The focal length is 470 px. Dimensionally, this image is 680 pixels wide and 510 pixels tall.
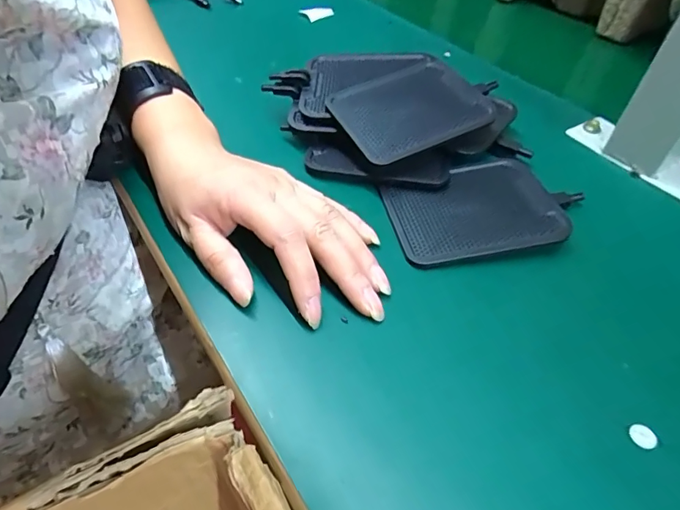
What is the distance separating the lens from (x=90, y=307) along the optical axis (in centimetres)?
30.9

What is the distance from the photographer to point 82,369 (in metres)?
0.304

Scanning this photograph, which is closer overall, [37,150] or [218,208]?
[37,150]

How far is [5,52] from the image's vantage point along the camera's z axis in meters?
0.185

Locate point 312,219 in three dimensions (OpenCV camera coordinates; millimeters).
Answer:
(-16, -20, 259)

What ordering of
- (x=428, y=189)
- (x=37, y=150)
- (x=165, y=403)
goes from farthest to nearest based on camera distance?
(x=165, y=403) → (x=428, y=189) → (x=37, y=150)

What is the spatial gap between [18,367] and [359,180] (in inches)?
10.11

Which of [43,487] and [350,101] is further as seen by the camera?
[350,101]

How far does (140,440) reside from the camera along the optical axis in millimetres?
155

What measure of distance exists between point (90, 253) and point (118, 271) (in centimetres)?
2.7

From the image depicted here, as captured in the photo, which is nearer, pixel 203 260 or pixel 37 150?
pixel 37 150

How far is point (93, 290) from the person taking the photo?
0.309 m

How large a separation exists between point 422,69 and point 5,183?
0.297 m

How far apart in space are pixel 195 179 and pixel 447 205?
6.26 inches

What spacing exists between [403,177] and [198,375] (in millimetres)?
244

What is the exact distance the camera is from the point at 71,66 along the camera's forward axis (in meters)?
0.217

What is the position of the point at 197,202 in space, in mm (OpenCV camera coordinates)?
(-80, -30, 255)

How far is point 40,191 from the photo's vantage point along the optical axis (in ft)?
0.598

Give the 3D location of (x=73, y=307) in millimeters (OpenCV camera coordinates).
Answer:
(-181, 35, 298)

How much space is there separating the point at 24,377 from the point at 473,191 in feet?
1.029

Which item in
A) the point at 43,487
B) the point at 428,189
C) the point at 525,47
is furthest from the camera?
the point at 525,47

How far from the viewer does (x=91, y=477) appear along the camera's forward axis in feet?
0.479

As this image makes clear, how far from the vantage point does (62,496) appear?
14.1 centimetres
